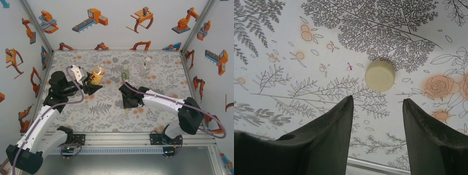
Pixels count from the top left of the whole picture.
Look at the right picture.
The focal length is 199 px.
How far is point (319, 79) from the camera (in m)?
0.217
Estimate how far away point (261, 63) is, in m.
0.218
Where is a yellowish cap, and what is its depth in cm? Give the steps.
Pixel: (380, 75)
Edges: (377, 91), (383, 59)
Apparent size = √((383 − 377)² + (91 − 59)²) = 33 px
True size ≈ 3.3 cm
Distance from the camera = focal length × true size / apparent size = 199 × 3.3 / 33 = 19.9 cm
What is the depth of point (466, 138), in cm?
7.4
